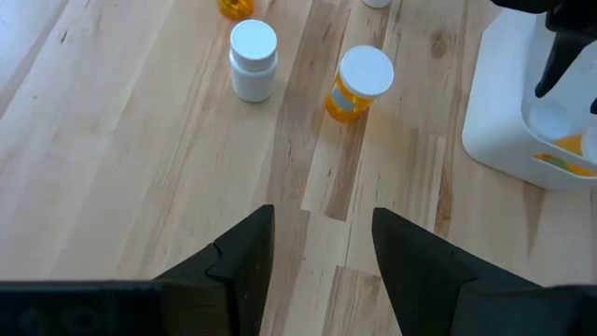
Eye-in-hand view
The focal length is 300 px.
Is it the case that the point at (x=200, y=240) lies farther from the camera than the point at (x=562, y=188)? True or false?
false
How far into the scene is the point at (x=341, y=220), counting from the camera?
28.1 cm
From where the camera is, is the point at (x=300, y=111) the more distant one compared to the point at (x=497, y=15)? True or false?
false
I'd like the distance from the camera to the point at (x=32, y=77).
26.8 cm
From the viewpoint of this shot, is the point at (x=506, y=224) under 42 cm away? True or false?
true
